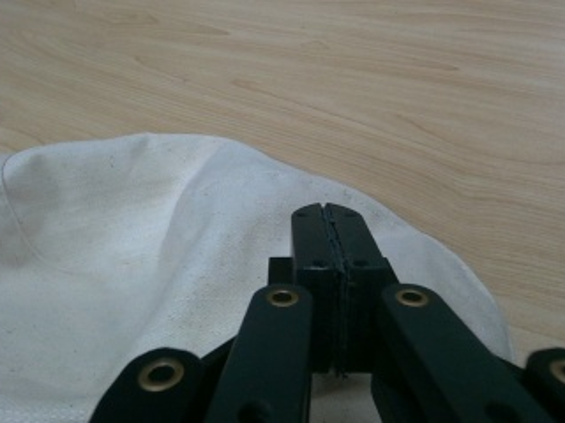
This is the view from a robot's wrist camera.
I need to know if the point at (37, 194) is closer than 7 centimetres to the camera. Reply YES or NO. NO.
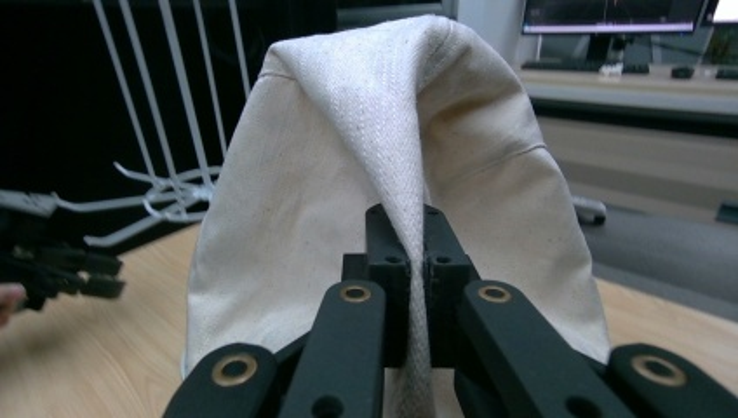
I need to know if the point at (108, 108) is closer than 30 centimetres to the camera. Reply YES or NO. NO.
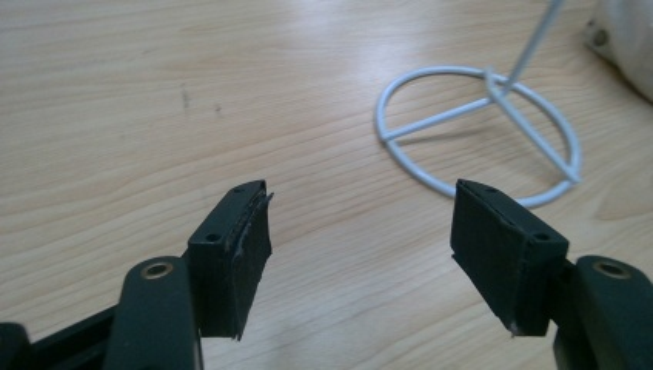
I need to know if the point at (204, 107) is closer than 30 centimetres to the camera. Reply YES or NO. YES.
